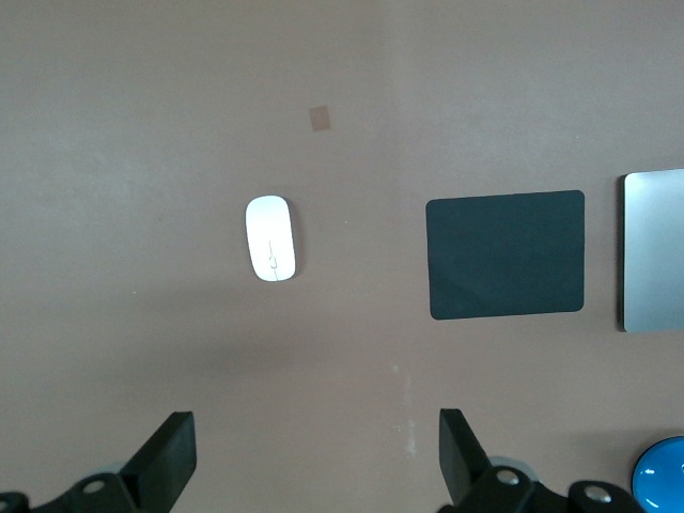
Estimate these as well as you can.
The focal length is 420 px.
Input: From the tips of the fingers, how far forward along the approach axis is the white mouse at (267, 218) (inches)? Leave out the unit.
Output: 15.3
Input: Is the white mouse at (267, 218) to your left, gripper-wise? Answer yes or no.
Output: yes
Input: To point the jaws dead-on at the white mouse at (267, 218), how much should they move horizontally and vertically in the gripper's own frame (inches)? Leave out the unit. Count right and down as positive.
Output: -3.6, -3.3
